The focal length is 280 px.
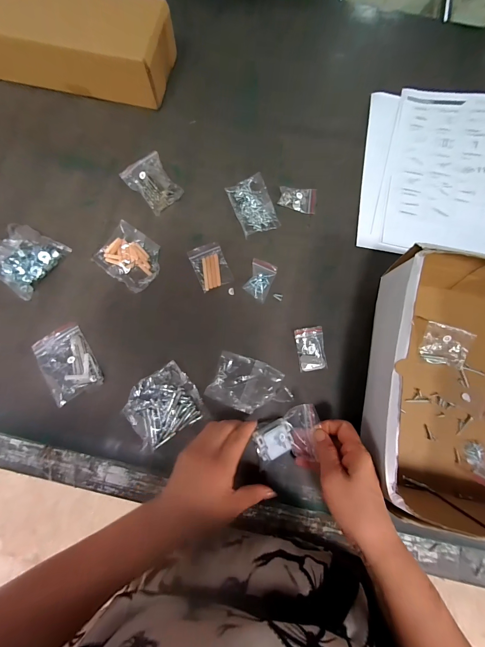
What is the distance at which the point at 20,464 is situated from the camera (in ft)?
1.218

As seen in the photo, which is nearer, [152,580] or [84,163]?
[152,580]

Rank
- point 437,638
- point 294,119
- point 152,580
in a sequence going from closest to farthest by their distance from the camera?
1. point 437,638
2. point 152,580
3. point 294,119

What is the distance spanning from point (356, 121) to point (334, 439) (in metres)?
0.500

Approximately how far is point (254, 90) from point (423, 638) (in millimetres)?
713

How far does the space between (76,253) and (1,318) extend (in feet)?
0.457

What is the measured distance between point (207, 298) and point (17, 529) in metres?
1.321

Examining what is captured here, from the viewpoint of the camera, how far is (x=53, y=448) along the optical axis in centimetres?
37.5

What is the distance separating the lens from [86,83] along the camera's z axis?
0.445 meters

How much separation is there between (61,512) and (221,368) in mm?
1166

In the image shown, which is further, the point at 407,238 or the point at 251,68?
the point at 251,68

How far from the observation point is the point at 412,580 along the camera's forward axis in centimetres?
23.7

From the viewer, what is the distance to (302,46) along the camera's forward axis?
1.639 ft

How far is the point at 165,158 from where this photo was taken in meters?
0.443

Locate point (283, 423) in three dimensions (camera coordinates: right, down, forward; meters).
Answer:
(0.053, 0.128, 0.355)

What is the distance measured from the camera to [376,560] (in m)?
0.245

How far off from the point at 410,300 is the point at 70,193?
51.0cm

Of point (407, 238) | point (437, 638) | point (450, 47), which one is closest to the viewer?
point (437, 638)

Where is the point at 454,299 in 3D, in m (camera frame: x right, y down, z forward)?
(0.303, -0.034, 0.397)

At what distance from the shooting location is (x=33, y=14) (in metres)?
0.433

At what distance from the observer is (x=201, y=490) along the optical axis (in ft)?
0.938

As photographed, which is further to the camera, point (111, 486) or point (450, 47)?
point (450, 47)

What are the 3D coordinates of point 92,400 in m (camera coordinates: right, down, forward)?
(-0.205, 0.106, 0.380)
